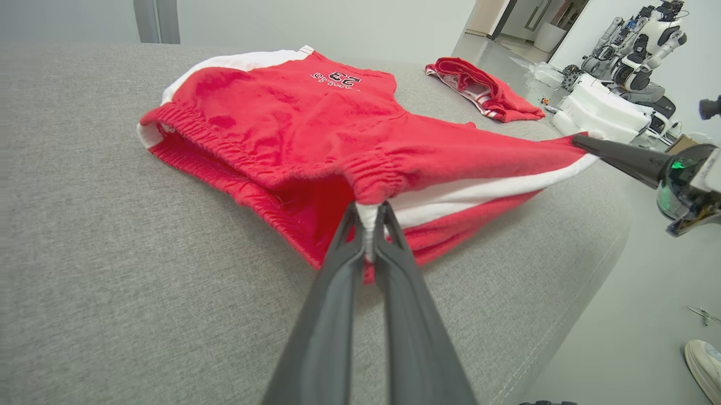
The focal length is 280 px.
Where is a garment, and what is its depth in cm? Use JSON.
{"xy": [489, 93], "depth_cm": 44.3}
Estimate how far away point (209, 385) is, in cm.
11.5
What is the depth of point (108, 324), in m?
0.12
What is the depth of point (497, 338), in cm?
18.2
